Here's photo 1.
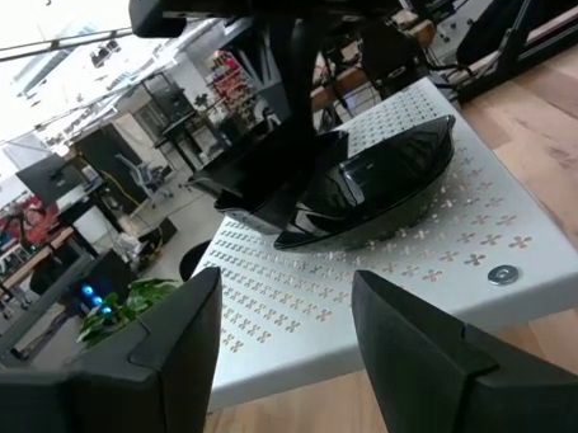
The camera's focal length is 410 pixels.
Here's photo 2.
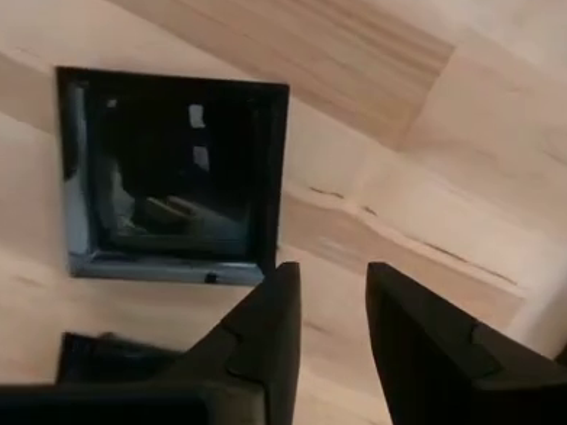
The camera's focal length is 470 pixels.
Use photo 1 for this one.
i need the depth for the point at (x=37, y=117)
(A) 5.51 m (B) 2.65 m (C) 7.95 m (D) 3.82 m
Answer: D
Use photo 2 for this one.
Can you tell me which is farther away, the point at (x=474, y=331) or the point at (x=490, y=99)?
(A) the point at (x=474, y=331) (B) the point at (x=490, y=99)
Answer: B
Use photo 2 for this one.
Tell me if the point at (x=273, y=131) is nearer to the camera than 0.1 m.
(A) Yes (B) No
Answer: B
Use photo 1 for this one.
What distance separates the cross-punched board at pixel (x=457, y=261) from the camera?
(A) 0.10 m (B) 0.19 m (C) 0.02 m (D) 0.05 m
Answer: B
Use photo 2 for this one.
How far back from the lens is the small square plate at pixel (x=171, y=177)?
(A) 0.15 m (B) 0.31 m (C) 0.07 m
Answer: A
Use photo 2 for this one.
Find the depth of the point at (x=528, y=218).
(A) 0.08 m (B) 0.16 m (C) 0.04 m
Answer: B
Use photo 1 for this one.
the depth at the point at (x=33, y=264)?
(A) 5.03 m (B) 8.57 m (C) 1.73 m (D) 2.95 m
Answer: D
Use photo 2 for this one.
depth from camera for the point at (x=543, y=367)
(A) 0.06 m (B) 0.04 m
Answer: A
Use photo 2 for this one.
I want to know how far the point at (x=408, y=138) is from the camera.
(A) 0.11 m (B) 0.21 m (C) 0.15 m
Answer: C
